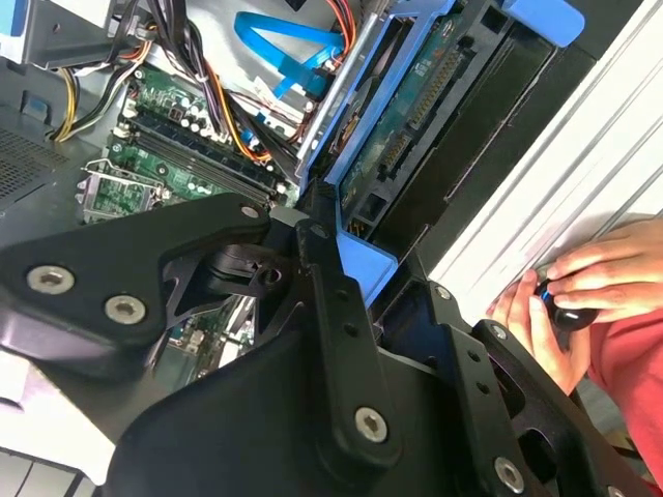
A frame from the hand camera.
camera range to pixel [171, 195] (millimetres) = 400
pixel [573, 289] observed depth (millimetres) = 414
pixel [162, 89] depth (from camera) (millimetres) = 354
